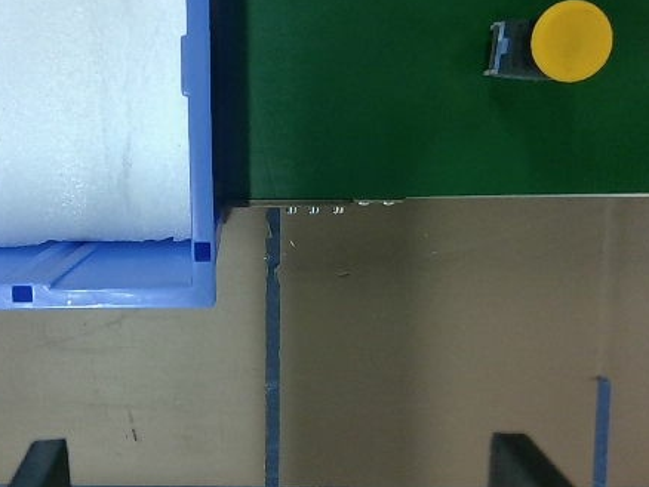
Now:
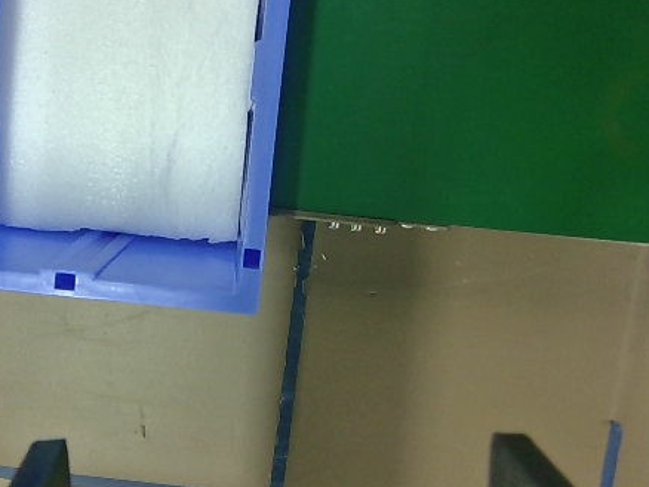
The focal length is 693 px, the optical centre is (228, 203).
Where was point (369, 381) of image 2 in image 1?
[352, 361]
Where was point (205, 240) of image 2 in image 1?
[170, 239]
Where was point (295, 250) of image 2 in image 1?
[264, 240]
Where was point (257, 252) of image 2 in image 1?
[206, 244]
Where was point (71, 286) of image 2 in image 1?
[29, 298]
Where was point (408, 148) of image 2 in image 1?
[355, 126]
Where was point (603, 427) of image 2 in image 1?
[591, 383]
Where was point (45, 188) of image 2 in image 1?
[6, 205]
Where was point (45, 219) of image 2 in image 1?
[10, 236]
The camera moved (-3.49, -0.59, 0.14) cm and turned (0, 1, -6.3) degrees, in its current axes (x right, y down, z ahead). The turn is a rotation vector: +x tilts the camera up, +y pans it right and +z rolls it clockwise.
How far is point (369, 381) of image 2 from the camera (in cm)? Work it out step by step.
In image 1: (352, 361)
Lens distortion: small
Without the rotation = (352, 361) rotated by (0, -1, 6.3) degrees = (322, 373)
Parallax in x = 322 - 369 = -47 px
Pixels from centre = 322 - 228 = 94 px
Depth = (focal length * move right - pixels from centre * move ahead) / parallax = (693 * (-3.49) - 94 * 0.14) / (-47) = (-2418.57 - 13.16) / (-47) = -2431.73 / (-47) = 51.7 cm
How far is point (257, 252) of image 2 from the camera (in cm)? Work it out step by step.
In image 1: (206, 244)
Lens distortion: small
Without the rotation = (206, 244) rotated by (0, -1, 6.3) degrees = (190, 241)
Parallax in x = 190 - 257 = -67 px
Pixels from centre = 190 - 228 = -38 px
Depth = (focal length * move right - pixels from centre * move ahead) / parallax = (693 * (-3.49) - (-38) * 0.14) / (-67) = (-2418.57 - (-5.32)) / (-67) = -2413.25 / (-67) = 36.0 cm
